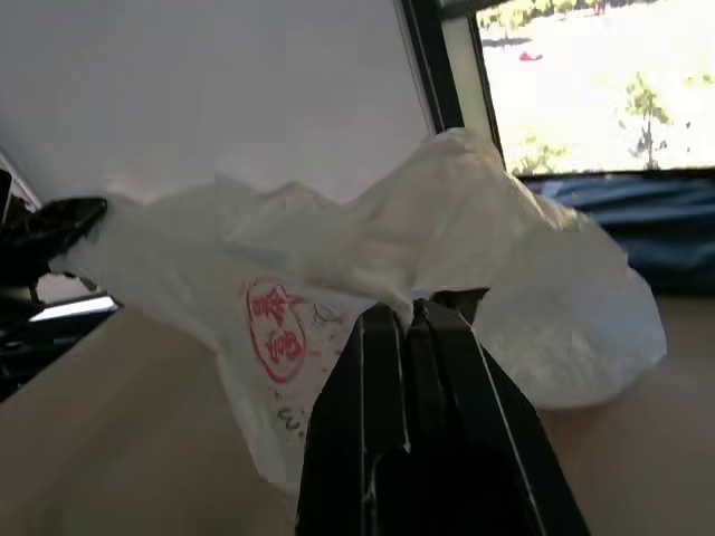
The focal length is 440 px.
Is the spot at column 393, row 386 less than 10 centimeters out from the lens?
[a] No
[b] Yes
[b] Yes
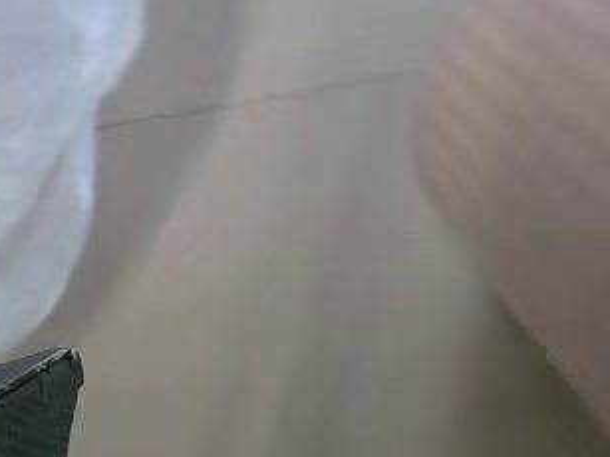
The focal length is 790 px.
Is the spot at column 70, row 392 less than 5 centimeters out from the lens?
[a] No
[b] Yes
[a] No
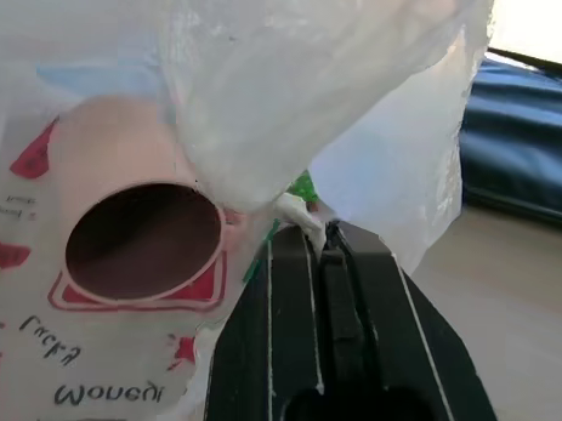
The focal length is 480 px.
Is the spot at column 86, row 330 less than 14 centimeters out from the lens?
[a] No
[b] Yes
[a] No
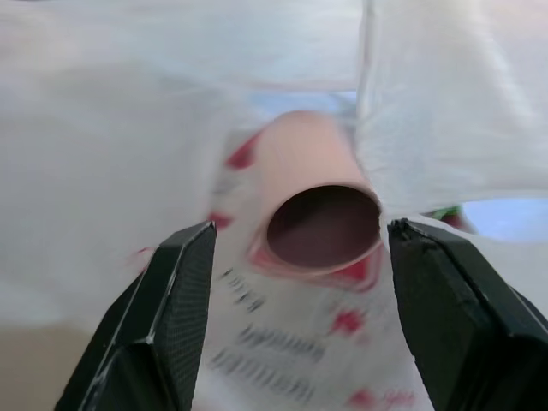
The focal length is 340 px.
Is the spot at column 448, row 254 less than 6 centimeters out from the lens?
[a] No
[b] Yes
[a] No
